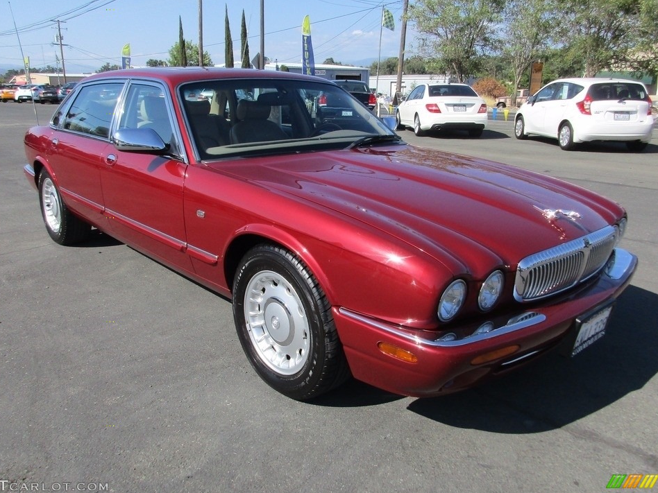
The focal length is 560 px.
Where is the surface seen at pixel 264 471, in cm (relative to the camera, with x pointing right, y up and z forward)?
(-26, -92, 227)

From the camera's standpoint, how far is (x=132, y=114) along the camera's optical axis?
392 cm

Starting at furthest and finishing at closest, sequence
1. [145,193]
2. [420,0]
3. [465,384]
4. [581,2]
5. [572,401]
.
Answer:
[420,0] → [581,2] → [145,193] → [572,401] → [465,384]

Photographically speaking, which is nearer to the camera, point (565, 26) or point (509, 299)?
point (509, 299)

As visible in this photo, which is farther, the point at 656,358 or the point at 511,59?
the point at 511,59

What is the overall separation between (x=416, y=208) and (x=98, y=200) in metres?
2.69

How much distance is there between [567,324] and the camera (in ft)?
7.92

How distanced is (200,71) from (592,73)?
96.3 ft

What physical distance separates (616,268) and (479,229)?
1.01m

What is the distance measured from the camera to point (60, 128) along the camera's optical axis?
16.1ft

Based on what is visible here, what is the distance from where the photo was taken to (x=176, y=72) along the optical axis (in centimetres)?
371

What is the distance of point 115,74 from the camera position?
432cm

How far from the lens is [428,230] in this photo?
2.35 metres

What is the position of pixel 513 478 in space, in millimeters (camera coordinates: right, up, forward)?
(734, -920, 2227)

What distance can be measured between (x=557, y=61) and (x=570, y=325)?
32.5 m

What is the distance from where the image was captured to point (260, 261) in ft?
8.83

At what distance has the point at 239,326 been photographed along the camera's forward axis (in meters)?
2.98

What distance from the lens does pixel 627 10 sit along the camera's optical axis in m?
26.3

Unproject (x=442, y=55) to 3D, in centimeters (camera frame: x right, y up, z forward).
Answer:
(675, 1140, 3305)

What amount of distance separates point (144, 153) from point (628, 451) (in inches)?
121

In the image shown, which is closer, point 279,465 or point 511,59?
point 279,465

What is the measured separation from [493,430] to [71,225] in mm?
4074

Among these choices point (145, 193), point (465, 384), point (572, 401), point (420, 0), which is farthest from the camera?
point (420, 0)
